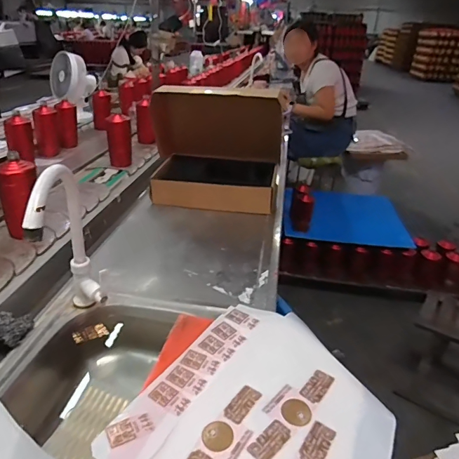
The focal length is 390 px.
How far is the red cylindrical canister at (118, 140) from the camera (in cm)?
136.0
